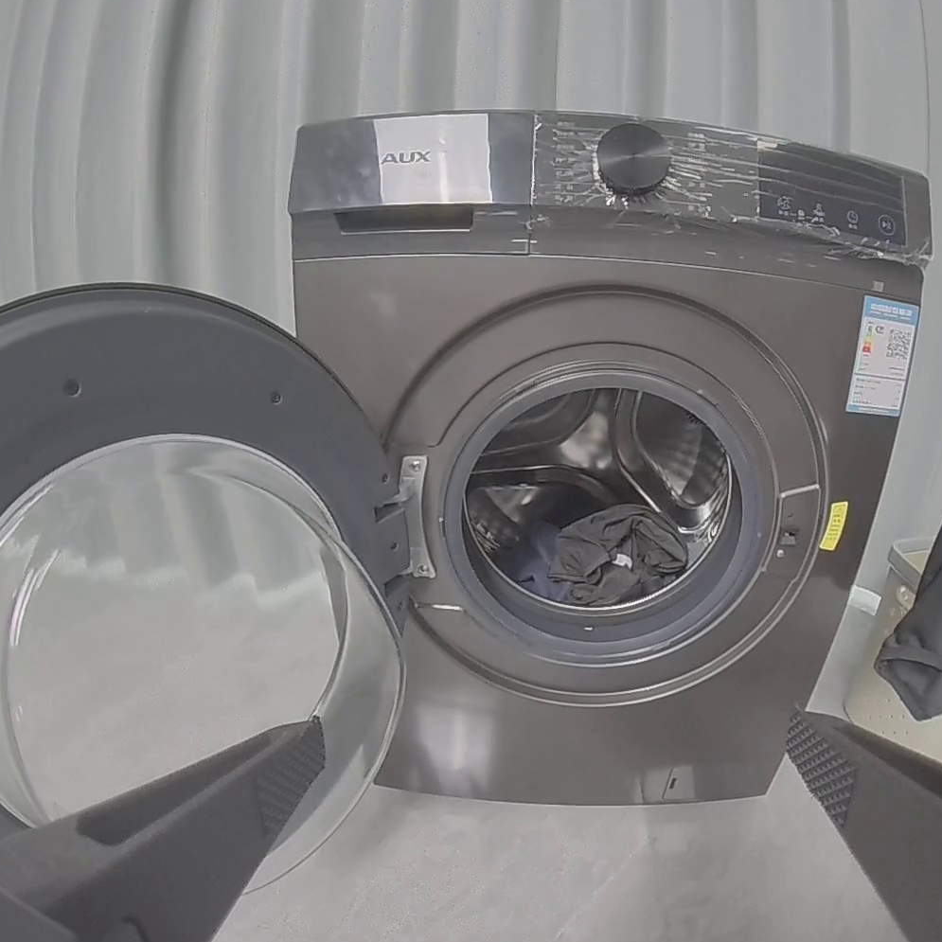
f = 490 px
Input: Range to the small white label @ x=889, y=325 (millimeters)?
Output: 396 millimeters.
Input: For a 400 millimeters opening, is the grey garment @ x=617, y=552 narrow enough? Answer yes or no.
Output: Yes
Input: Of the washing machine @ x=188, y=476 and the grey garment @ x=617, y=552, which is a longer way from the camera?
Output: My answer is the grey garment.
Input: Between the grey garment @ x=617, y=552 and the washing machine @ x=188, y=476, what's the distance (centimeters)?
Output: 55.3 centimeters or so.
